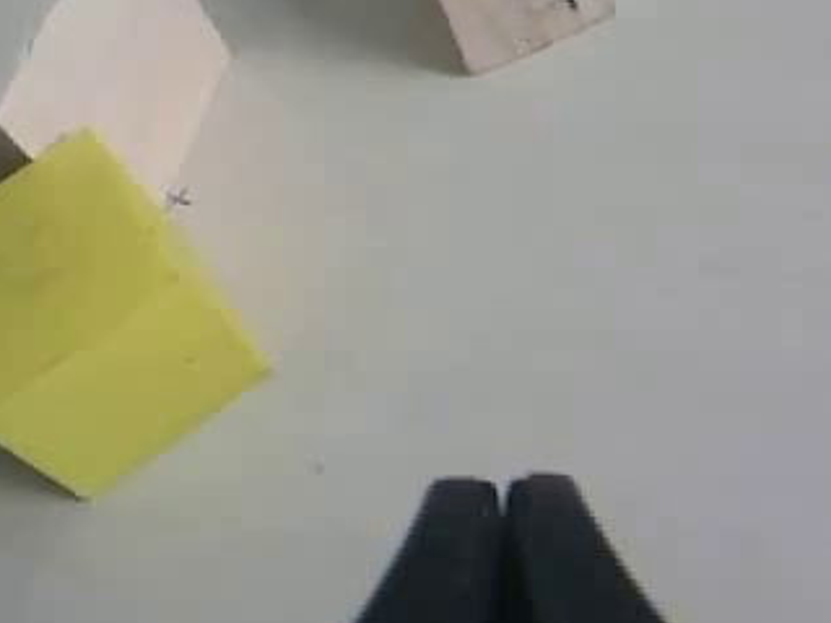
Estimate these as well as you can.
Is the pixel column number of the yellow cube near column 76, row 315 lower than that of the image's centre column?
Answer:
yes
If one arm comes in from the left edge of the photo and another from the right, which arm is farther from the large pale wooden cube near column 11, row 37, left or right?
Answer:
right
